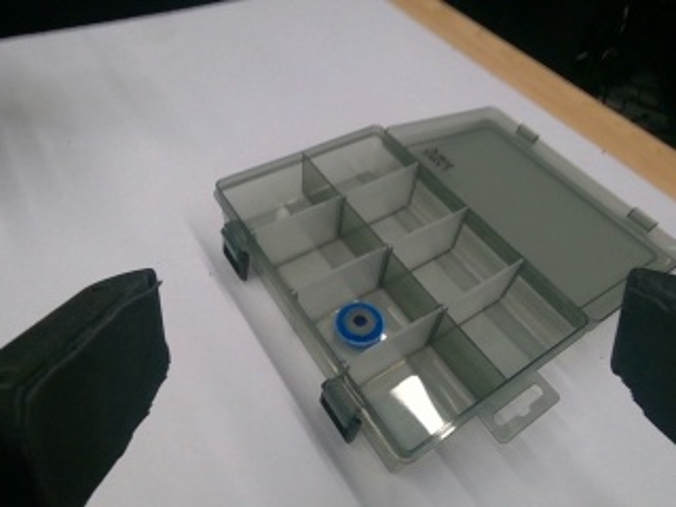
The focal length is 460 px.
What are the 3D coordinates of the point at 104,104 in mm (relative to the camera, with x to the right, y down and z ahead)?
(-203, -130, 401)

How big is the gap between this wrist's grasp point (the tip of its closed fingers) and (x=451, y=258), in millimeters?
214

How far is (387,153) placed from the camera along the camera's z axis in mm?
342

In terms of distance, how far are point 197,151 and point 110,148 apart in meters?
0.067

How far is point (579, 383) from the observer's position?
10.45 inches

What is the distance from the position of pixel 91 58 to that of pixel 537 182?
0.425 metres

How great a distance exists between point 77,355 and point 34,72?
468 mm

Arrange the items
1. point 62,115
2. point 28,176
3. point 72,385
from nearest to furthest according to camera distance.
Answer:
1. point 72,385
2. point 28,176
3. point 62,115

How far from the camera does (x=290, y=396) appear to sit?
0.250 m

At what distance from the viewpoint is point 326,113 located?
1.367 feet

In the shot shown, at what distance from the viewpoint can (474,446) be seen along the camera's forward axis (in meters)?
0.239

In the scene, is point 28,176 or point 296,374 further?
point 28,176

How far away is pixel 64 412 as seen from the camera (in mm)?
61

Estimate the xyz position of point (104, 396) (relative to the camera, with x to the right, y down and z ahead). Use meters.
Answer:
(-0.035, 0.021, 0.069)

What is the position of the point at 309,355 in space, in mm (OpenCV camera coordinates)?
(-16, 59, 266)

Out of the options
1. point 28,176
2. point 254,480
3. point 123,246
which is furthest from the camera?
point 28,176

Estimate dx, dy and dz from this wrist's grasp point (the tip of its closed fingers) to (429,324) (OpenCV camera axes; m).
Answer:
(0.039, 0.032, 0.134)

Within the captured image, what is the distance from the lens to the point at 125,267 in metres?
0.296

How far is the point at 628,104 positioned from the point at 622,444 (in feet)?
5.756

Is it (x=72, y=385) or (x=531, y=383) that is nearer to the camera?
(x=72, y=385)

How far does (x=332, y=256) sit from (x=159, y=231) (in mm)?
120

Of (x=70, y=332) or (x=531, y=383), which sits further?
(x=531, y=383)

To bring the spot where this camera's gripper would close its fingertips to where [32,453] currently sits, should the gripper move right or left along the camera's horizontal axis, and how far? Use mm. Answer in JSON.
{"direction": "left", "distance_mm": 48}

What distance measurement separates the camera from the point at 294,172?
320 millimetres

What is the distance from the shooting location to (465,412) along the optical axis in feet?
0.680

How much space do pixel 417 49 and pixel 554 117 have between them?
16.4 centimetres

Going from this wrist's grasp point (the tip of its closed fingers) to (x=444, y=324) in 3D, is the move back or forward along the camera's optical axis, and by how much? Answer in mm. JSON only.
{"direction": "forward", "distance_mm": 134}
